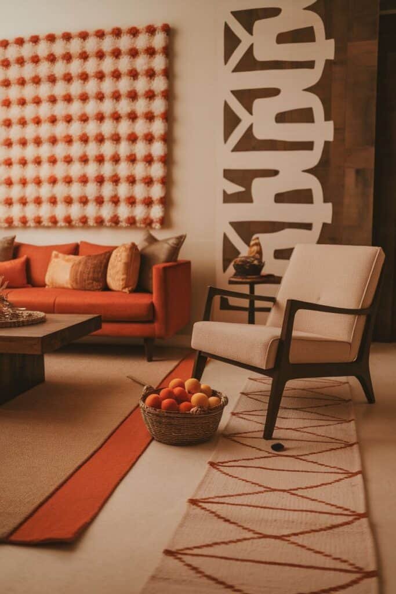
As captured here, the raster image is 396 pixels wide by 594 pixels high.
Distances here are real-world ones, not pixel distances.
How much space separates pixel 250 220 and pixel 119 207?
113cm

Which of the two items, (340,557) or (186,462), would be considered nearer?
(340,557)

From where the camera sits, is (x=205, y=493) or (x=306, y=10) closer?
(x=205, y=493)

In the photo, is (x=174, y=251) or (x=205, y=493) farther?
(x=174, y=251)

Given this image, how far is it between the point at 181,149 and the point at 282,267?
1.31 m

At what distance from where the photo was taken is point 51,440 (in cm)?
255

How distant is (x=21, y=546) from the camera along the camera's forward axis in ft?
5.58

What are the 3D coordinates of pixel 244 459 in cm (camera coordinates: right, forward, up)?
(19, 236, -66)

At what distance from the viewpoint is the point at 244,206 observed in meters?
4.72

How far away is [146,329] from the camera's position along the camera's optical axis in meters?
4.08

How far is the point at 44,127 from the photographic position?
5047mm

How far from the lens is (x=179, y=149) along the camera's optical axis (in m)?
4.85

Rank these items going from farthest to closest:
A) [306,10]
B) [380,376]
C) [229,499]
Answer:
[306,10], [380,376], [229,499]

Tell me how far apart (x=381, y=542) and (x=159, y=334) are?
2530 mm

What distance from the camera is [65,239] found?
16.9 ft

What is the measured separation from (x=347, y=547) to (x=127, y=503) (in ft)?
2.42

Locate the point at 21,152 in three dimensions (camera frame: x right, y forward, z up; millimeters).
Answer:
(-1564, 5117, 1283)

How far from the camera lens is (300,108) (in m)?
4.54

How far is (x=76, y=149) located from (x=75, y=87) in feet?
1.70

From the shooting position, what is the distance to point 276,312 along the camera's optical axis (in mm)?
3375

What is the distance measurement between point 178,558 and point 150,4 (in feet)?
14.6

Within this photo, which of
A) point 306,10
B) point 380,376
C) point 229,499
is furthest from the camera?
point 306,10

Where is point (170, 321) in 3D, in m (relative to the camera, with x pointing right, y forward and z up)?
(-0.20, 4.14, -0.18)
